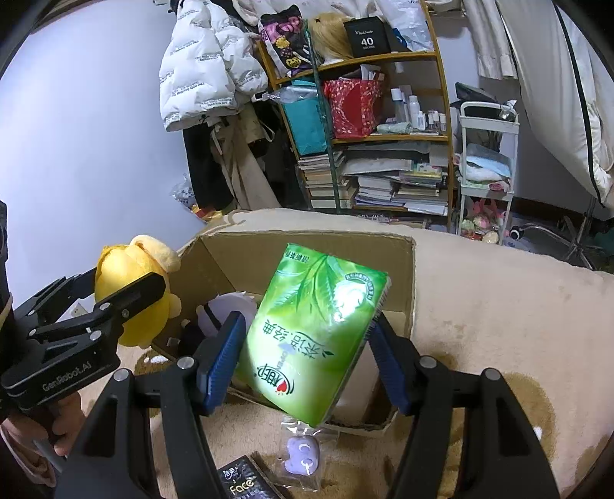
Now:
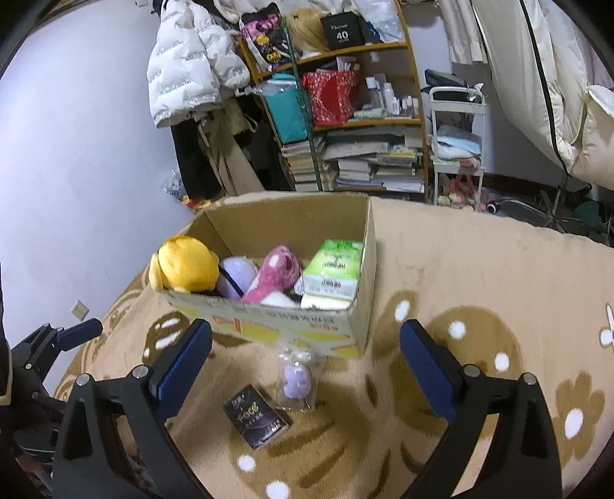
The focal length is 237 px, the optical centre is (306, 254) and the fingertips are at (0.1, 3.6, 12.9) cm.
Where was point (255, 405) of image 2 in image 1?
[249, 481]
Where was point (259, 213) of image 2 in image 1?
[267, 245]
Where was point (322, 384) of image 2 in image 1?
[331, 461]
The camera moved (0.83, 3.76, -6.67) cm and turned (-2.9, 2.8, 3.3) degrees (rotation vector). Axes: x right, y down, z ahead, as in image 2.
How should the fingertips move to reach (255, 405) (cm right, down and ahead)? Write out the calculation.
In image 1: (249, 481)
Lens distortion: too large to triangulate
Depth: about 20.5 cm
Right of the camera: about -5.3 cm
Down from the camera: about 15.6 cm
From the fingertips = (right, down, depth) - fingertips = (-5.3, 15.6, 20.5) - (0.1, 3.6, 12.9) = (-5.4, 12.0, 7.6) cm
Between the fingers? no
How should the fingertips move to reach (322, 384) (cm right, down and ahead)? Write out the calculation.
In image 1: (331, 461)
Lens distortion: too large to triangulate
Depth: about 22.6 cm
Right of the camera: about 1.7 cm
Down from the camera: about 13.8 cm
From the fingertips = (right, down, depth) - fingertips = (1.7, 13.8, 22.6) - (0.1, 3.6, 12.9) = (1.6, 10.2, 9.7) cm
Between the fingers? no
